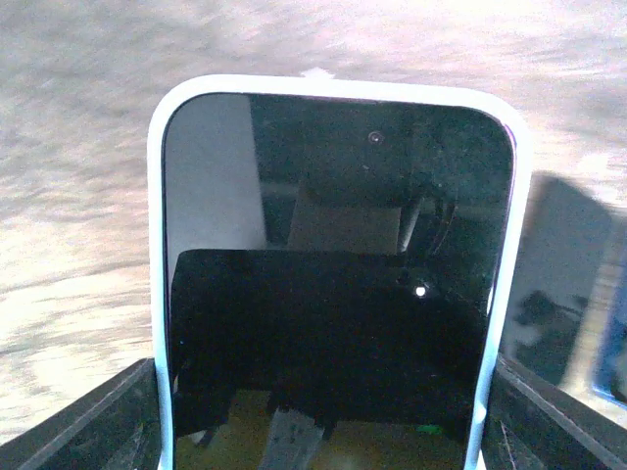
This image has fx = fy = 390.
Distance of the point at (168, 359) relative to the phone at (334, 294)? 3.9 centimetres
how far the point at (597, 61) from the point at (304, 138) 37.8 centimetres
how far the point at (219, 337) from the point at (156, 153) 4.1 centimetres
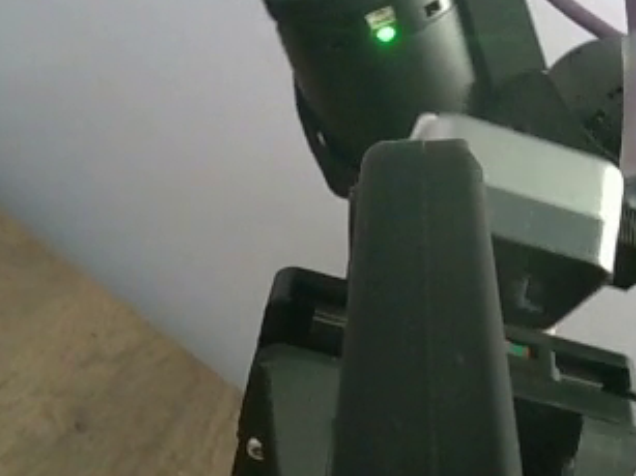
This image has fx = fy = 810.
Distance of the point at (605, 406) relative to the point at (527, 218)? 6.8 centimetres
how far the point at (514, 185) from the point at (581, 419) 6.8 centimetres
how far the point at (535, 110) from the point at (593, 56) 6.7 centimetres
